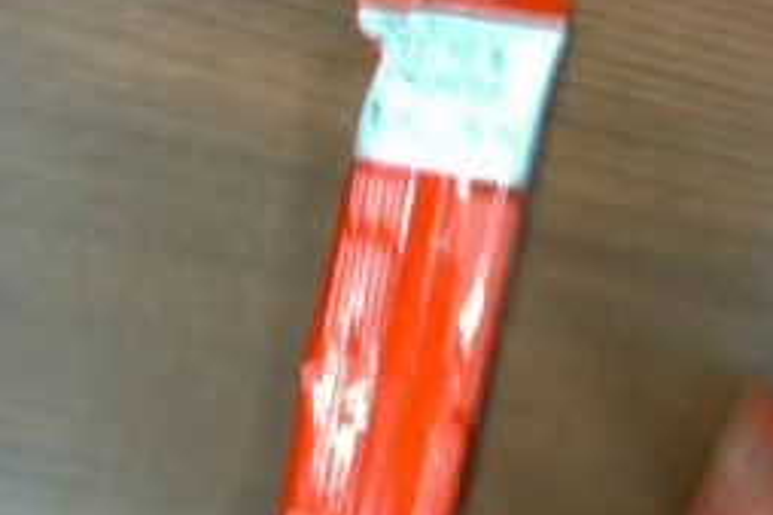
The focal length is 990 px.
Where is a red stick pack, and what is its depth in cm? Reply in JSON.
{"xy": [461, 19], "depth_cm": 15.0}
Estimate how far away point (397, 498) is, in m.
0.166
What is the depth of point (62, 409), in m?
0.166
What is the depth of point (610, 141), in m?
0.165
